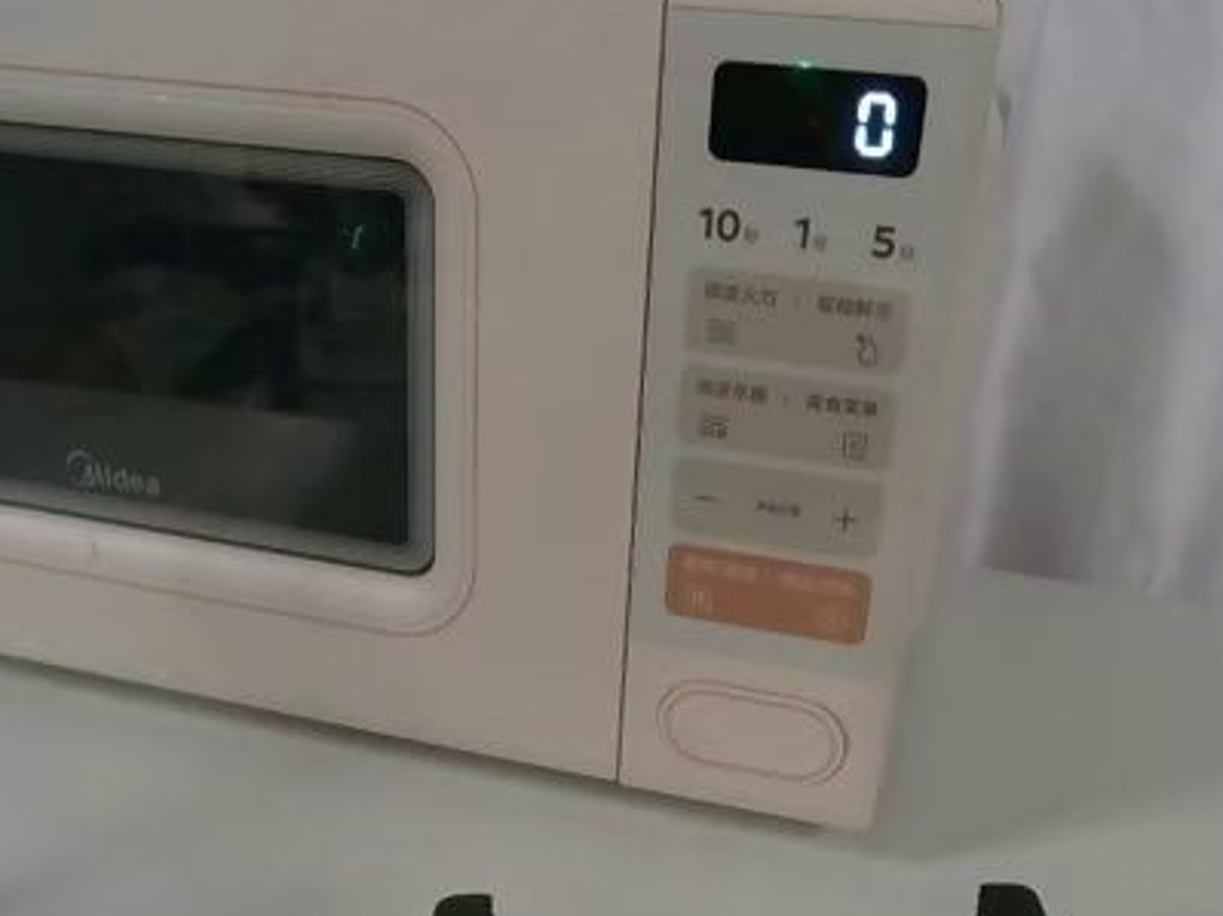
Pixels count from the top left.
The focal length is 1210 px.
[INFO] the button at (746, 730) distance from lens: 0.361 m
